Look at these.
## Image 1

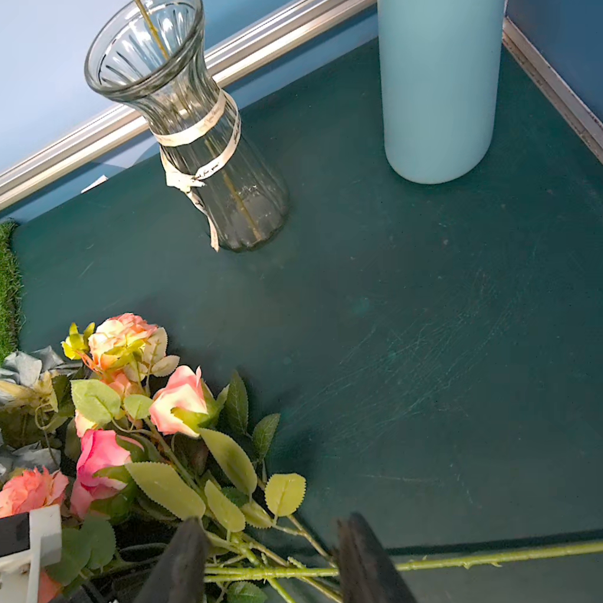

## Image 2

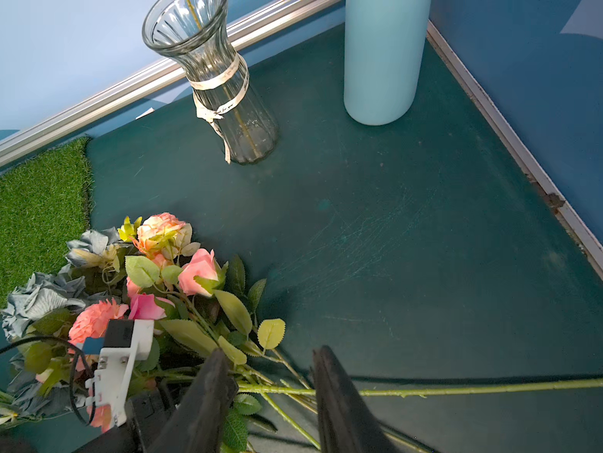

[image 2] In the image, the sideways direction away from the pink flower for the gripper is right.
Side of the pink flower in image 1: left.
